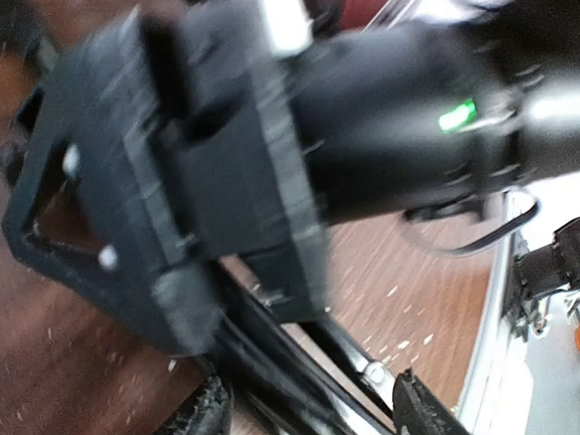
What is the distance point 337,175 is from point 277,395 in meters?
0.071

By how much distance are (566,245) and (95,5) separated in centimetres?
54.3

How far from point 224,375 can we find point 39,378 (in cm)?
8.9

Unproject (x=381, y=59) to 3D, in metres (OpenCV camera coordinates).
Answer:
(0.019, -0.034, 0.065)

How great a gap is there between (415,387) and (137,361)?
0.382 feet

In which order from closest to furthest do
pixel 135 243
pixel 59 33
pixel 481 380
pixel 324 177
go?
pixel 135 243 < pixel 324 177 < pixel 59 33 < pixel 481 380

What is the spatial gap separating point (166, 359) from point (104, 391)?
0.033m

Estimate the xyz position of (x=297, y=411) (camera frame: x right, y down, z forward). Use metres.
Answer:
(0.002, 0.062, 0.095)

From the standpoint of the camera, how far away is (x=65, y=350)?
0.374 feet

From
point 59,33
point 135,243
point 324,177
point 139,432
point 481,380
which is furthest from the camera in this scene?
point 481,380

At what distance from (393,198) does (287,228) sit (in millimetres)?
34

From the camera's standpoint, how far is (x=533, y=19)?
0.048 meters

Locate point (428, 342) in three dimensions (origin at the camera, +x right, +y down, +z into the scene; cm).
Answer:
(10.9, 10.0, 23.8)

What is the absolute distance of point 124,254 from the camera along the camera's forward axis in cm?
5.4

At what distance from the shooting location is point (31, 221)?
0.241 ft

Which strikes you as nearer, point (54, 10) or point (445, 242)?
point (54, 10)

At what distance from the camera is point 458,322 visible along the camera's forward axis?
0.894 feet

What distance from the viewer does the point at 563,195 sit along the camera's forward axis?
0.475m

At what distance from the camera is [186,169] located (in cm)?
5.2

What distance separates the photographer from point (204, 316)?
65 mm

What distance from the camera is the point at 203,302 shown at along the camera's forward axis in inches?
2.54

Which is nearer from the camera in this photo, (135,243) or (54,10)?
(135,243)
